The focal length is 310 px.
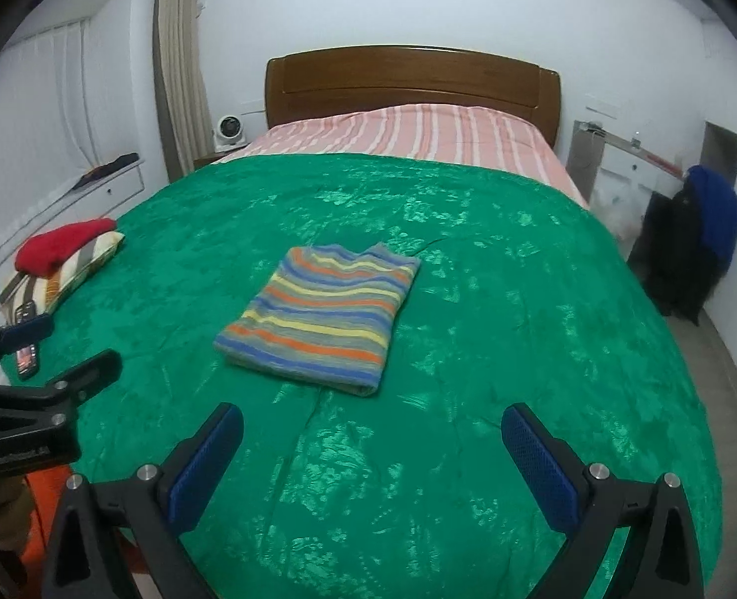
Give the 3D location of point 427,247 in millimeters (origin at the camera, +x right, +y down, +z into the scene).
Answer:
(110, -99, 563)

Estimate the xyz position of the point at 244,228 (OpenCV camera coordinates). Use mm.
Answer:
(-277, -162, 636)

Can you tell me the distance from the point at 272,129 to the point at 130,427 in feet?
6.225

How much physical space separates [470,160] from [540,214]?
59.1 cm

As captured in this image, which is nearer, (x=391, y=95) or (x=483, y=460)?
(x=483, y=460)

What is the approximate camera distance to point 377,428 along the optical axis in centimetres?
29.2

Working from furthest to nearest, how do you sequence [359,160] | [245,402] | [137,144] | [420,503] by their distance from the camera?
[137,144]
[359,160]
[245,402]
[420,503]

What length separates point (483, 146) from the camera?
1.235m

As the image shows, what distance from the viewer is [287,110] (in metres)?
1.682

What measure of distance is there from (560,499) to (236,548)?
0.276 m

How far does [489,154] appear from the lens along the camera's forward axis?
3.954ft

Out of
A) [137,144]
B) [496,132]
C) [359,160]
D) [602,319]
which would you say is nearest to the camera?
[602,319]

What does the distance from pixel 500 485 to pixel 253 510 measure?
0.775 ft

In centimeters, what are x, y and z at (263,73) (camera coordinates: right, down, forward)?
(-72.7, -158.5, 161.4)

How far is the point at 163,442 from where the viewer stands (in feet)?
0.861

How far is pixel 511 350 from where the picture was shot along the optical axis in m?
0.367

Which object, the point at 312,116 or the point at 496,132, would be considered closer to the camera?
the point at 496,132

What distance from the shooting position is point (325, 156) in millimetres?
1104

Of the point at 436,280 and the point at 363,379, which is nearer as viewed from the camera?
the point at 363,379

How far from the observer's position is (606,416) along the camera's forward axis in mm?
272

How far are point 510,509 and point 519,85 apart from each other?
1953mm

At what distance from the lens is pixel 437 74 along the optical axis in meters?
1.390

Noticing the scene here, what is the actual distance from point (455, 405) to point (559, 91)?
1.952m
